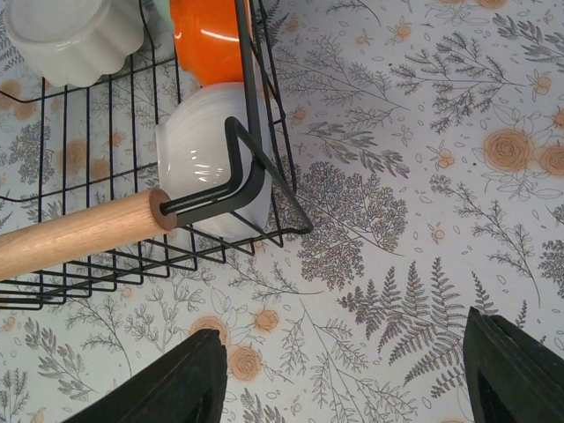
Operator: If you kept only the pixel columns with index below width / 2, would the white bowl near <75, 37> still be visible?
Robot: yes
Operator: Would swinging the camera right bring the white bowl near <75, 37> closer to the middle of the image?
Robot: no
